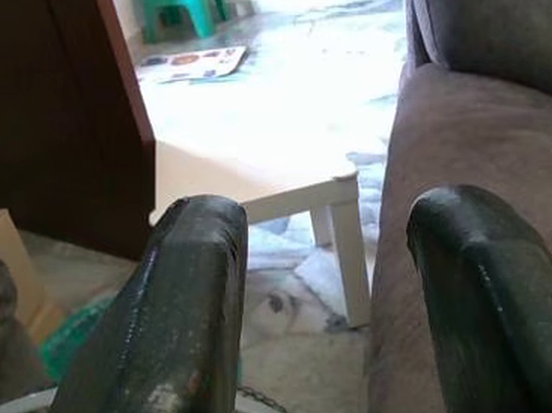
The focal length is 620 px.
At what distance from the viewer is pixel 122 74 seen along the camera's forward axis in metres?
1.131

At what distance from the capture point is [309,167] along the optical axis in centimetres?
101.4

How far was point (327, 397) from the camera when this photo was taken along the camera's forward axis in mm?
1032

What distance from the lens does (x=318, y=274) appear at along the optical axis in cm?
131.5

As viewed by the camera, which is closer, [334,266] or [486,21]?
[486,21]

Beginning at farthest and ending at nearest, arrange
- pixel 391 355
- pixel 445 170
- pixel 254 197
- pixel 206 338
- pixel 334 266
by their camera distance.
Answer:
pixel 334 266 → pixel 254 197 → pixel 445 170 → pixel 391 355 → pixel 206 338

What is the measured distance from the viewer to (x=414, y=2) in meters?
0.788

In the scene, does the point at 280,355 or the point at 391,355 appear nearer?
the point at 391,355

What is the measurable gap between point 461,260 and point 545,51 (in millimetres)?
690

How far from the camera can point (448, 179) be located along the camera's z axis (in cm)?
53.3

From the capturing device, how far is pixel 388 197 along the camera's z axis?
0.578 m

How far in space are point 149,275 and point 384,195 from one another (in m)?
0.548

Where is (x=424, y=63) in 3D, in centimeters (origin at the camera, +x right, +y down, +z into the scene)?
(20.7, -20.0, 83.2)

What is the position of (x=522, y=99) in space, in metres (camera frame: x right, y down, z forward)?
(0.280, -0.122, 0.676)

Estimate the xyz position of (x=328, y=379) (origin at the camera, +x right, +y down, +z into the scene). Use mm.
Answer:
(91, 298, 1064)

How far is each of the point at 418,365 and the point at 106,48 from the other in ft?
3.050

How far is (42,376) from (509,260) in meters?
0.660

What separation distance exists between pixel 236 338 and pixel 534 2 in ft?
2.301

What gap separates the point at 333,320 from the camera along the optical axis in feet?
3.899

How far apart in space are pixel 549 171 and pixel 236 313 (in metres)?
0.505

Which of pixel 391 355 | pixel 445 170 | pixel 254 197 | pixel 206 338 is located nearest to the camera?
pixel 206 338

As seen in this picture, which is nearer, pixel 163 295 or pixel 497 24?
pixel 163 295

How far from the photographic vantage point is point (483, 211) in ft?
0.280
